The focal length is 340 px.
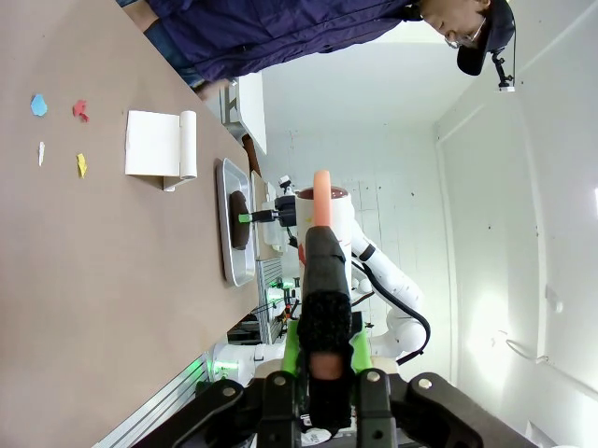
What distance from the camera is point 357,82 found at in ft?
9.68

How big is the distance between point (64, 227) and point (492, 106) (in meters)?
3.06

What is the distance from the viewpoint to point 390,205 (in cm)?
386.7

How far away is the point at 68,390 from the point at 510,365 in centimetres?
312.4

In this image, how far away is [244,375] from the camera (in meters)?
1.04

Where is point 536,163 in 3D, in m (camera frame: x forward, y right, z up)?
(1.982, 1.703, 0.468)

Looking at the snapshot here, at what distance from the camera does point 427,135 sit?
12.555 feet

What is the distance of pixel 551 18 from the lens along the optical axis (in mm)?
1392

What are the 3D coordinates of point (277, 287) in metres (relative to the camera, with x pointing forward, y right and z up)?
(2.478, -0.161, -0.427)

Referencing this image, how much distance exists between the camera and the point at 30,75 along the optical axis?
9.54 inches

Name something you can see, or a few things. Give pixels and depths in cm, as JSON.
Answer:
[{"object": "table", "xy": [94, 281], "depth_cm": 35.7}, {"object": "scraps", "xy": [37, 105], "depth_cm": 26.1}]

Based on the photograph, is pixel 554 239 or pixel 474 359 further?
pixel 474 359

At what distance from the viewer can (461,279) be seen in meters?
3.52

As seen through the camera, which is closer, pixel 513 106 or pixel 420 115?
pixel 513 106

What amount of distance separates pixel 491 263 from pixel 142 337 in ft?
10.21

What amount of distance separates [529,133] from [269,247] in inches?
84.11

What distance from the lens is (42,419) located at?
22.0 centimetres
